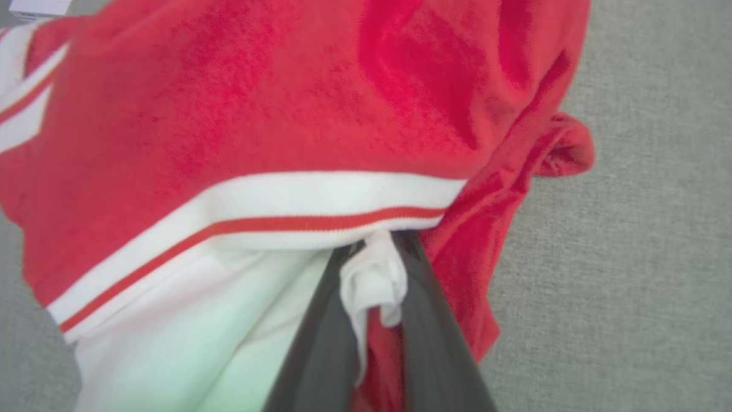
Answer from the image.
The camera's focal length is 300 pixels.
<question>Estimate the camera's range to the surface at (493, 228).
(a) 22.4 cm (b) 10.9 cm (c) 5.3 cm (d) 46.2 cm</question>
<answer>(b) 10.9 cm</answer>
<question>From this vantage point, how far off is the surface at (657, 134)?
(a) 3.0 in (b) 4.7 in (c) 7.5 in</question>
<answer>(b) 4.7 in</answer>
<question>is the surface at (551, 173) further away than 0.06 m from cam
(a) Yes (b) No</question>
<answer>(a) Yes</answer>
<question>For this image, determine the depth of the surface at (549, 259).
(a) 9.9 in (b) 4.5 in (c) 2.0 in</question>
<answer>(b) 4.5 in</answer>
